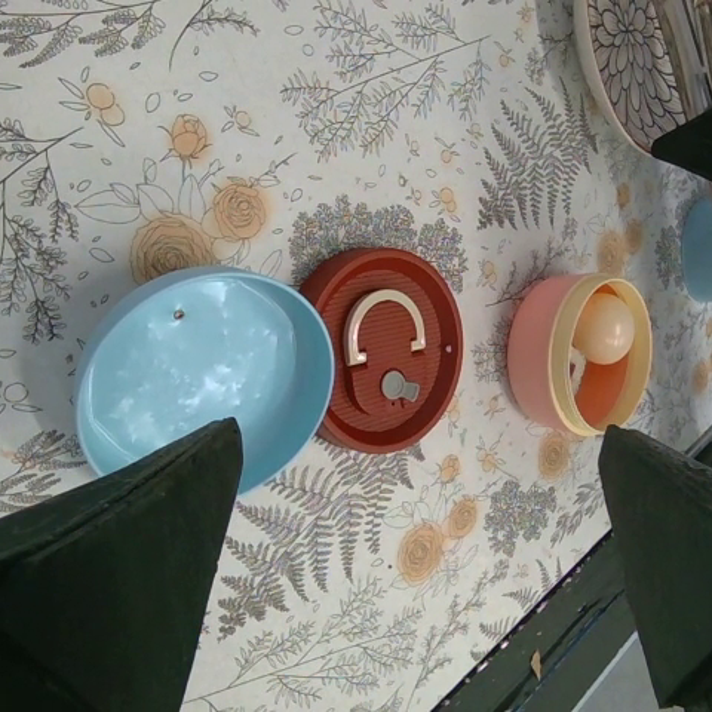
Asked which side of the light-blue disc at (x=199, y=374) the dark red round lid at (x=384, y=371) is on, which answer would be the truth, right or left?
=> Right.
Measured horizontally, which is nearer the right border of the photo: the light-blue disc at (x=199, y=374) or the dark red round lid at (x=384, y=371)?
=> The dark red round lid.
